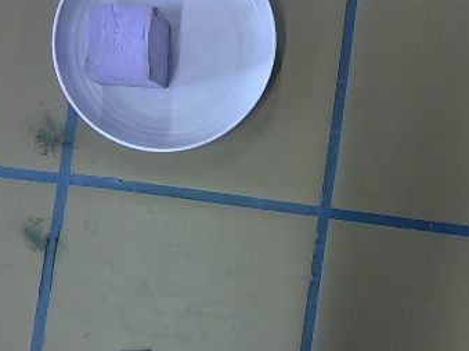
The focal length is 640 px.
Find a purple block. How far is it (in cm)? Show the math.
Pixel: (129, 35)
Opposite edges: (86, 43), (169, 47)
Size in pixels = sqrt((169 - 86)^2 + (47 - 43)^2) = 83 px
Actual size: about 7.3 cm
Distance from the camera = focal length * actual size / size in pixels = 640 * 7.3 / 83 = 56.3 cm
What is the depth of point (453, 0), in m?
0.601
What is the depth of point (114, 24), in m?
0.532
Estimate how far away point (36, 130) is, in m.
0.589
